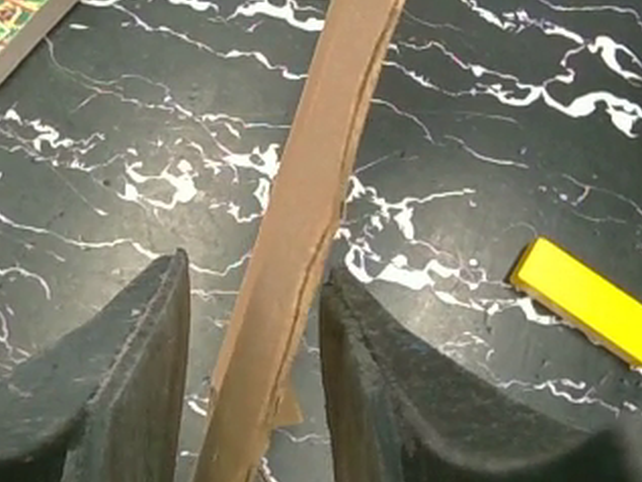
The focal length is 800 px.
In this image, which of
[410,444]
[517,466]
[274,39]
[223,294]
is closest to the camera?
[517,466]

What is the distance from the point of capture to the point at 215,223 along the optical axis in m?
0.443

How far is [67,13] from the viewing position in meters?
0.456

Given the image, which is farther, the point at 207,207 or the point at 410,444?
the point at 207,207

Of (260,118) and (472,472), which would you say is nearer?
(472,472)

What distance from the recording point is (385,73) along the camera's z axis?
0.486 metres

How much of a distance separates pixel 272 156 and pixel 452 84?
12.5cm

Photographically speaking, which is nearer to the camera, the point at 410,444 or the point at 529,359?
the point at 410,444

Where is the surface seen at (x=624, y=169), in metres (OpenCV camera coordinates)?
(0.186, -0.045, 0.501)

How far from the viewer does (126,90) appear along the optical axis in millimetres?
451

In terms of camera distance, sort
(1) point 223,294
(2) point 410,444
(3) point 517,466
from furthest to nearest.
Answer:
(1) point 223,294 > (2) point 410,444 > (3) point 517,466

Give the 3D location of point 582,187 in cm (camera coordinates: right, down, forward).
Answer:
(15.7, -3.3, 49.2)

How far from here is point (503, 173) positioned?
0.484 m

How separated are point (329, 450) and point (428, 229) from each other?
0.136m

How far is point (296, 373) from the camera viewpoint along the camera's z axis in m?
0.432

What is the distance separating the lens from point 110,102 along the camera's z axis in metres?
0.448

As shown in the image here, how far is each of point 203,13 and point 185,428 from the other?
243 mm

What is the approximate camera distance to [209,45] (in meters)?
0.468

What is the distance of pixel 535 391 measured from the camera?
45.5 cm

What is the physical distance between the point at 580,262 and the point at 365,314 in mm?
391

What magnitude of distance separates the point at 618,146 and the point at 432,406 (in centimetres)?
46.0

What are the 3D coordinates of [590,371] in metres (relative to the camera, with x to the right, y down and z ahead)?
(0.151, 0.073, 0.464)

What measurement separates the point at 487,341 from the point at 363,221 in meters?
0.095
